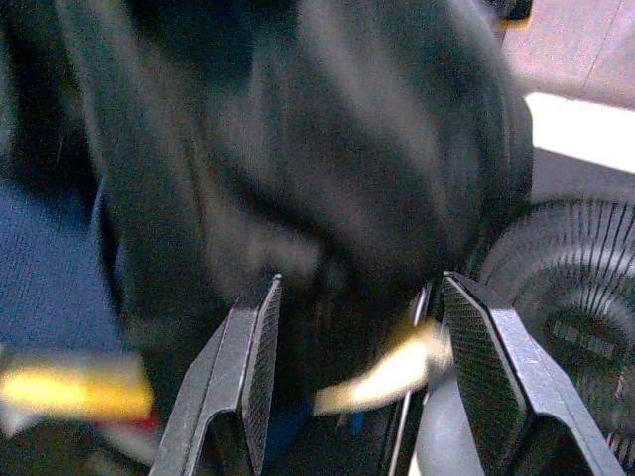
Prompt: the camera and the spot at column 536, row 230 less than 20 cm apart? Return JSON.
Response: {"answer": false}

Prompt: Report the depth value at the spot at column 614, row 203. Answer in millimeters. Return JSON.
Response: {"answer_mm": 402}

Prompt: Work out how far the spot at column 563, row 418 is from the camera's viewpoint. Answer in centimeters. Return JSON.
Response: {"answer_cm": 7}

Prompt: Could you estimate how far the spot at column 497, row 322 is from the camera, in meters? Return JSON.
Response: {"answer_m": 0.08}

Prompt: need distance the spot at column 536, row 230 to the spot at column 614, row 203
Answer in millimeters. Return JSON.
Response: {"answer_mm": 75}

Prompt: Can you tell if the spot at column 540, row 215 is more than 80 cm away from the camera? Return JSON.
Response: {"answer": false}

